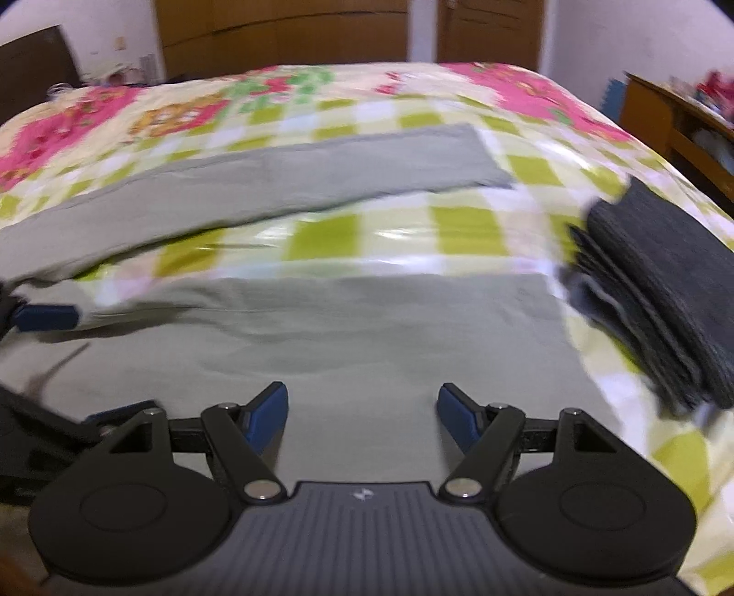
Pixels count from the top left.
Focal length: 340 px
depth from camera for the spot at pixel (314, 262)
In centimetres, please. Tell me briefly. Estimated at 24.3 centimetres.
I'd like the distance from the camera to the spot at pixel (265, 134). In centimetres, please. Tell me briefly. Roughly 42.8 centimetres.
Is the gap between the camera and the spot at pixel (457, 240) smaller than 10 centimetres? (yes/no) no
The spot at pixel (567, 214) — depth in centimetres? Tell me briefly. I'd say 28.1 centimetres.
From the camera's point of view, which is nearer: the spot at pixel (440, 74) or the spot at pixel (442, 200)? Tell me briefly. the spot at pixel (442, 200)
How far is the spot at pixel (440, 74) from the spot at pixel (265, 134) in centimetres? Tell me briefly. My estimate is 52.3 centimetres.
